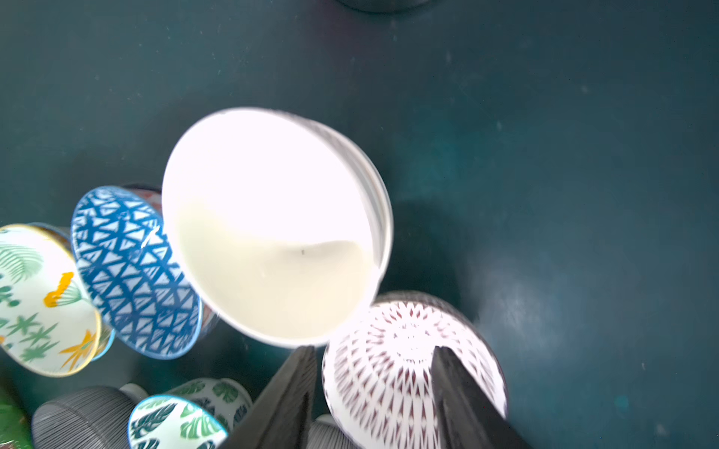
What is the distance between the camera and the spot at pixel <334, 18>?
Somewhere near 18.5 cm.
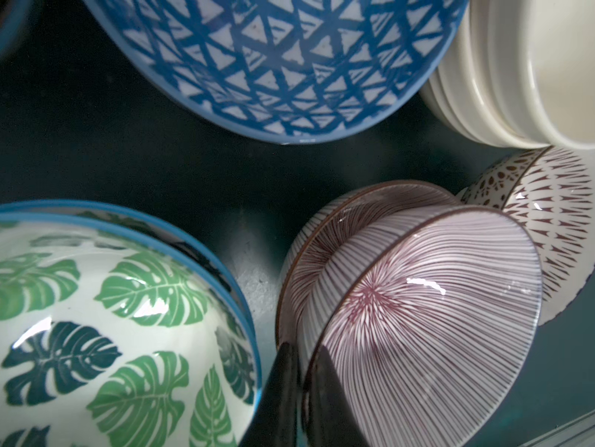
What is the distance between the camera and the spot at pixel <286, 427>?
Somewhere near 6.2 cm.
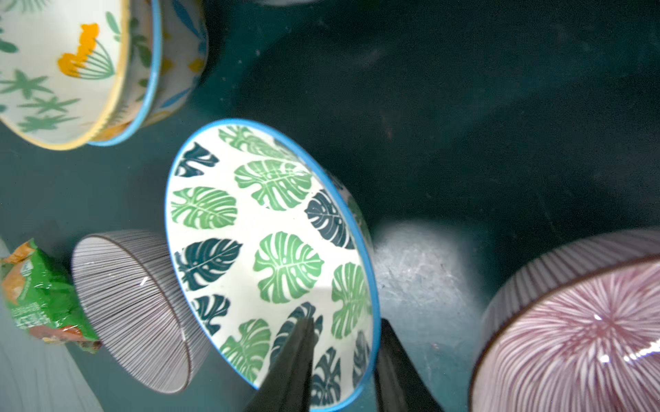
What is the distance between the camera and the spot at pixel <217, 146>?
Somewhere near 10.4 cm.
